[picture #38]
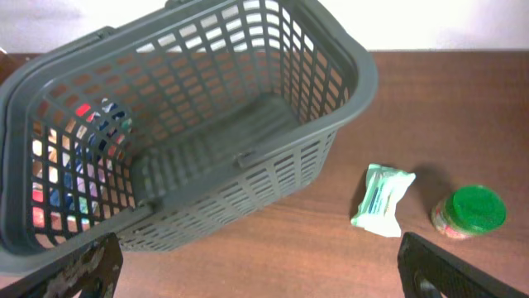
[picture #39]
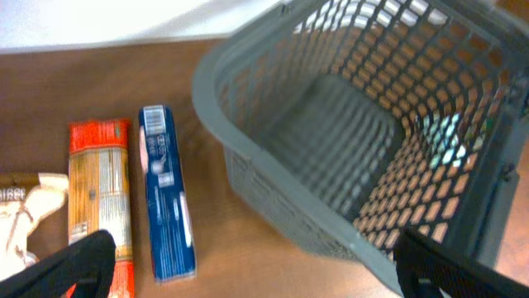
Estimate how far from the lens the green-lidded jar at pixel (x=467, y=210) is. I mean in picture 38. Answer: It's 0.379 m away.
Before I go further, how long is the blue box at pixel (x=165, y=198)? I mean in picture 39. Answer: 0.269 m, roughly.
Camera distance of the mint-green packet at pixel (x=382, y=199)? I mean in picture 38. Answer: 0.447 m, roughly.
